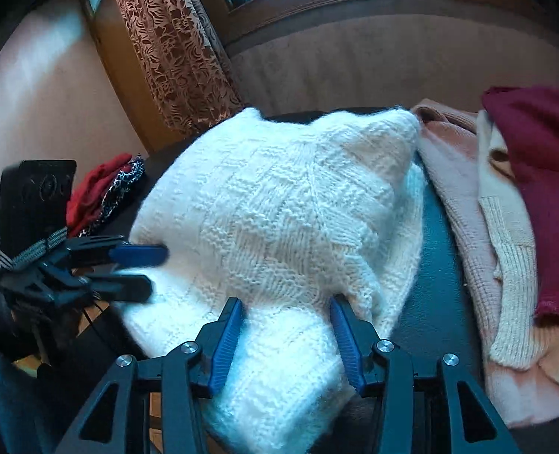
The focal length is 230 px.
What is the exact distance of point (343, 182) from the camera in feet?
0.391

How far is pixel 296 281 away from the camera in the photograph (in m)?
0.117

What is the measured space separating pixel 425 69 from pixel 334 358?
64.9cm

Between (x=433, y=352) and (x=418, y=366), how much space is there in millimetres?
54

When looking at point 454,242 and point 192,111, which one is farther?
point 192,111

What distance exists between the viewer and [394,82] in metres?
0.477

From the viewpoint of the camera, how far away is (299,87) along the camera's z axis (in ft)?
2.206

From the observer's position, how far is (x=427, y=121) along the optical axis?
25.2 cm

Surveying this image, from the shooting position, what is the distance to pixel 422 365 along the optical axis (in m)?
0.060

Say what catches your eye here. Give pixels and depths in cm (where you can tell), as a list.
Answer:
- pink garment (459, 189)
- patterned curtain (175, 56): 59.2 cm

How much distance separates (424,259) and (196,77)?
85.4 centimetres

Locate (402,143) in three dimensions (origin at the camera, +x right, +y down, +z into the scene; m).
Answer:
(0.074, -0.051, 0.118)

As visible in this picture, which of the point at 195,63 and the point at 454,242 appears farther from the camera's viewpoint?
the point at 195,63

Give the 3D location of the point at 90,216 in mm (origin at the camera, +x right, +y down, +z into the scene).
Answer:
(-488, -35, 446)

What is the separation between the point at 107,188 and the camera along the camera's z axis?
480 millimetres

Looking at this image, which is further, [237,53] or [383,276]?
[237,53]

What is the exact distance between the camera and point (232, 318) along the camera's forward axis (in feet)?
0.329

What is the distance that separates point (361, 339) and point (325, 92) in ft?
2.435
